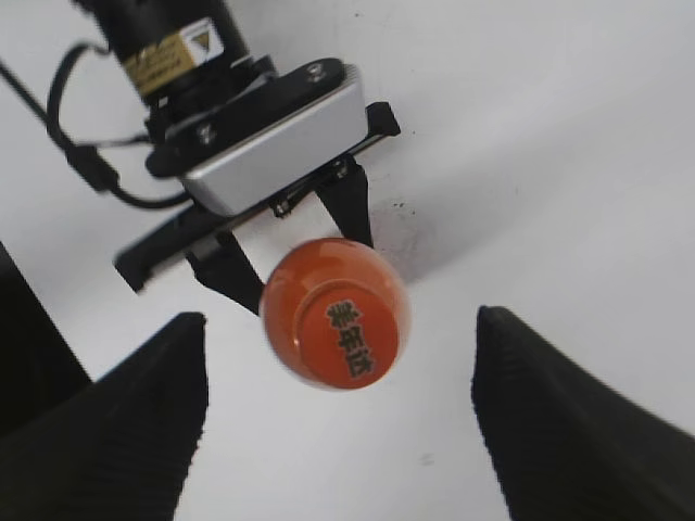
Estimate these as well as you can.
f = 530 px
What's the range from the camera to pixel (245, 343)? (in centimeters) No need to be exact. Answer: 41
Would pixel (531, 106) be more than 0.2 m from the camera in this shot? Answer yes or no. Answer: yes
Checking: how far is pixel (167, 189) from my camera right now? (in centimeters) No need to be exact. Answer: 40
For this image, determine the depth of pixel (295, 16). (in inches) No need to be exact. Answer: 16
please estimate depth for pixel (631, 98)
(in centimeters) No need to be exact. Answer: 42
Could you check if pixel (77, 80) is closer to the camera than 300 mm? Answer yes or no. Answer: no
